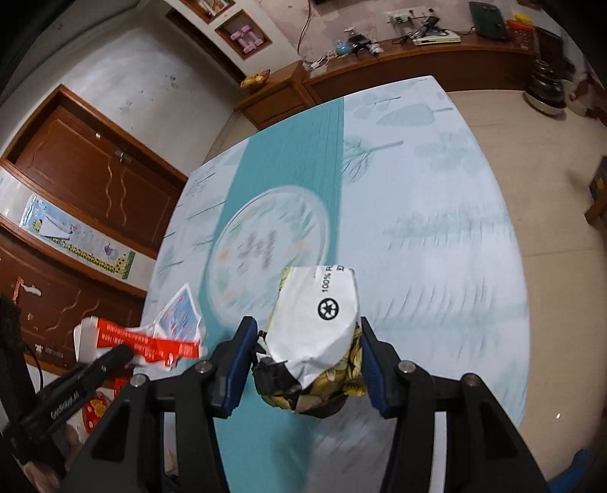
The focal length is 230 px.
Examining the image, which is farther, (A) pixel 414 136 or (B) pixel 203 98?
(B) pixel 203 98

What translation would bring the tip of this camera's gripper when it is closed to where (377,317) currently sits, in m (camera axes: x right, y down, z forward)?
(0.061, 0.011, 0.058)

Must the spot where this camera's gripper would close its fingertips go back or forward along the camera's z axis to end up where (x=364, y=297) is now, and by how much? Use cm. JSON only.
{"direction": "forward", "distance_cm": 7.1}

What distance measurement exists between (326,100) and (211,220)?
4.626 ft

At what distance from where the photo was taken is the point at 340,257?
0.751ft

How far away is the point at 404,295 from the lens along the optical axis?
0.18 metres

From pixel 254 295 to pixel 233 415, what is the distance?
14.9 centimetres

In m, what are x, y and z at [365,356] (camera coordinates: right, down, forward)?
(0.026, 0.040, 0.089)

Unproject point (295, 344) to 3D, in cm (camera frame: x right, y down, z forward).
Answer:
(-0.3, 3.2, 8.5)

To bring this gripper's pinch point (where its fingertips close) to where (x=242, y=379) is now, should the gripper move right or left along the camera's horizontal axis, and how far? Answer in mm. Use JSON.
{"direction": "left", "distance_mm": 26}

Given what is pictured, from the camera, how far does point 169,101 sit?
1769 mm

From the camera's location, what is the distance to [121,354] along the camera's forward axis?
0.488ft

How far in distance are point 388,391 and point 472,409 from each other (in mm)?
31

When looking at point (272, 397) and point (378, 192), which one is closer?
point (272, 397)

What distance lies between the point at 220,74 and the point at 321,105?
326.3 cm

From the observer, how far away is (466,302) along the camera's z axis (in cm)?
15.1

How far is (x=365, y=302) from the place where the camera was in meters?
0.20

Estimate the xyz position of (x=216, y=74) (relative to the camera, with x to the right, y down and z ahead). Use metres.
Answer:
(-1.214, -2.561, 2.248)

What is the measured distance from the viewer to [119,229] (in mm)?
1562

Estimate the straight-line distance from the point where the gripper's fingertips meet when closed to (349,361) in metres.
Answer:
0.04

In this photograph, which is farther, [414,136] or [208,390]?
[414,136]

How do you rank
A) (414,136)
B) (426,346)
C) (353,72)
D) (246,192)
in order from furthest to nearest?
(353,72) > (246,192) > (414,136) > (426,346)

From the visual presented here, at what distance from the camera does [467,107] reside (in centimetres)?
89.5

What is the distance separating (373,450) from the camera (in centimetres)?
13.8

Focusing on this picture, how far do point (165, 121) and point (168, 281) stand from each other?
236.0 cm

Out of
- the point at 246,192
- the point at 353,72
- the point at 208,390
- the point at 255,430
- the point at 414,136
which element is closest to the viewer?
the point at 208,390

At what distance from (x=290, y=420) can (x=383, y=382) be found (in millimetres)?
166
